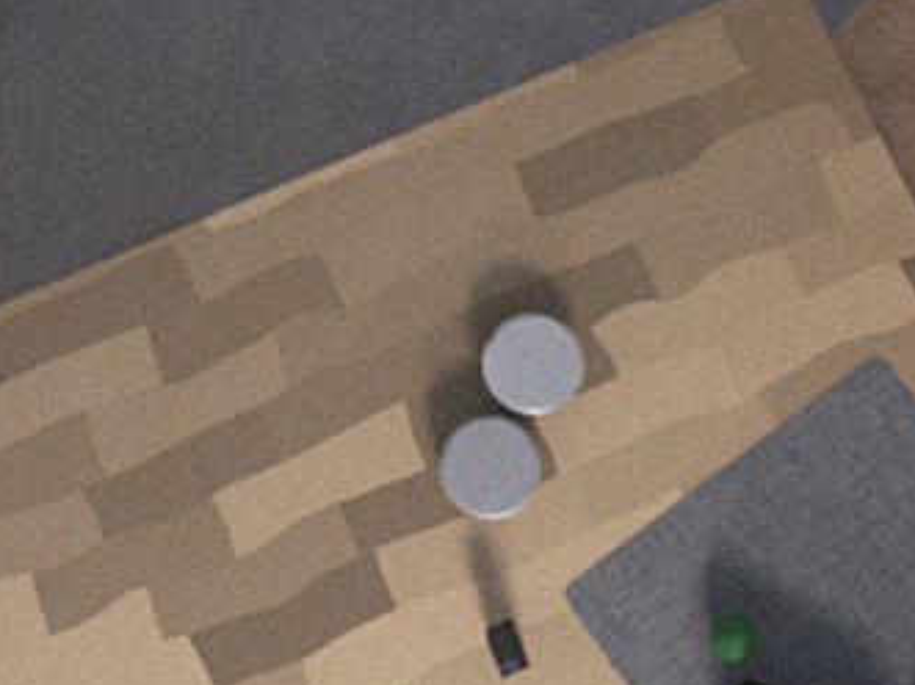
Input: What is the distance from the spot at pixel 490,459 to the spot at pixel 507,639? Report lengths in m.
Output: 0.14
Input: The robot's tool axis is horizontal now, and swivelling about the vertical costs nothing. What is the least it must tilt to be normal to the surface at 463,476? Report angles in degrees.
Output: 89
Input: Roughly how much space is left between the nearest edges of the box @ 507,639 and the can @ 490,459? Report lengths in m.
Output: 0.09
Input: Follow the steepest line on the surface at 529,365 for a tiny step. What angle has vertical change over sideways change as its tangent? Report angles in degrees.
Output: 0
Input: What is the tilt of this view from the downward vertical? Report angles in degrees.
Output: 5
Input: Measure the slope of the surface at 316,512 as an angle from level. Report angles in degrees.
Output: 0
